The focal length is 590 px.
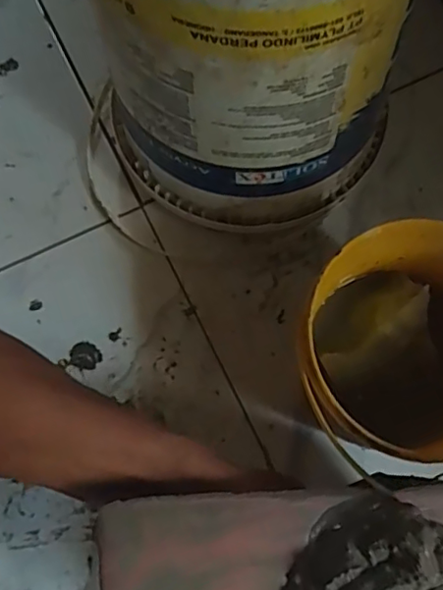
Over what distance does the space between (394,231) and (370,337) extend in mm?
105

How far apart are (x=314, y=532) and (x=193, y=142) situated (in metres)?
0.33

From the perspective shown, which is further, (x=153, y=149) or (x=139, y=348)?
(x=139, y=348)

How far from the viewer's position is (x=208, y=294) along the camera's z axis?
66.3 centimetres

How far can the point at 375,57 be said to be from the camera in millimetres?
437

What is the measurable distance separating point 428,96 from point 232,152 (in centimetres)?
35.4

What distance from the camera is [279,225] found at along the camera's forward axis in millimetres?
651

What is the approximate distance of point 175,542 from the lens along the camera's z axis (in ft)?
1.06

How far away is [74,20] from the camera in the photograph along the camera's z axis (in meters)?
0.78

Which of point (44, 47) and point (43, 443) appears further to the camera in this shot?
point (44, 47)

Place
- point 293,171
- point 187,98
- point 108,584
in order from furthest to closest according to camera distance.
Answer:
point 293,171 > point 187,98 > point 108,584

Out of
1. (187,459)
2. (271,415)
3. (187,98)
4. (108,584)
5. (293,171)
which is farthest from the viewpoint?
(271,415)

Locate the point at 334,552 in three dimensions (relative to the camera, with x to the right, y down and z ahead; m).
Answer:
(0.062, 0.139, 0.329)

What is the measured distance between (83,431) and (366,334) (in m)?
0.29

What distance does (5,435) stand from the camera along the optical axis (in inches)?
12.64

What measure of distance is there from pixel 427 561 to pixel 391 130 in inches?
20.83

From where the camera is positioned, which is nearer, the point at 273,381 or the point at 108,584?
the point at 108,584

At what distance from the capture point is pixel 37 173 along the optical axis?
70.8 cm

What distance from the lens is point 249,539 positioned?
13.07 inches

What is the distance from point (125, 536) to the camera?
316 millimetres

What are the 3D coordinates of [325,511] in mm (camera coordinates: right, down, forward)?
(60, 122, 342)

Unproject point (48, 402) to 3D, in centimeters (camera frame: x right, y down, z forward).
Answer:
(-9.4, 5.8, 33.6)

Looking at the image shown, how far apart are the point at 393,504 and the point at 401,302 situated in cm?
23.5
